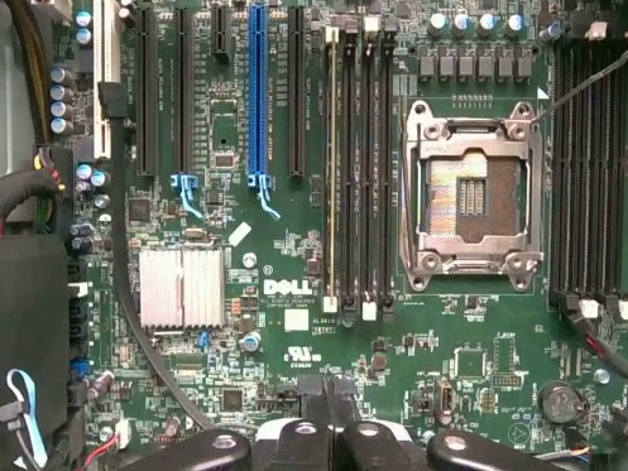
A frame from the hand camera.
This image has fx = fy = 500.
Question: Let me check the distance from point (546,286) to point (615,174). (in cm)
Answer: roughly 7.0 cm

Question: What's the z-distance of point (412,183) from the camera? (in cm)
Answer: roughly 27.3 cm

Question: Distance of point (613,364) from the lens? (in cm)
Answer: roughly 23.6 cm

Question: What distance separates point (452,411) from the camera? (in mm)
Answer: roughly 281 mm

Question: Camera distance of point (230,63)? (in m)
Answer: roughly 0.271 m

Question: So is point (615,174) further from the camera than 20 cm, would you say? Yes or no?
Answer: yes

